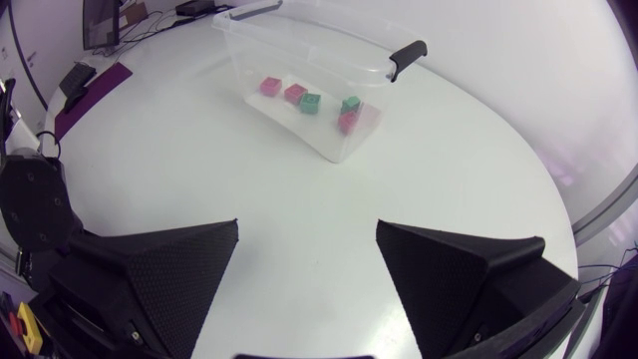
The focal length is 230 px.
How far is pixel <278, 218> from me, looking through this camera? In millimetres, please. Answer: Close to 287 millimetres.
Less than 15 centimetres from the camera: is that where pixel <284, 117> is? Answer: No.
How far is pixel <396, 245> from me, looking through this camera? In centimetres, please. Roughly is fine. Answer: I'd say 8 centimetres.
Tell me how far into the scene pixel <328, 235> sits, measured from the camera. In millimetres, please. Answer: The depth is 277 millimetres.
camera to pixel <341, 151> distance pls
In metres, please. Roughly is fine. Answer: Pixel <341, 151> sits about 0.31 metres away.
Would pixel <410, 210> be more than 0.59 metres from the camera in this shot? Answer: No.
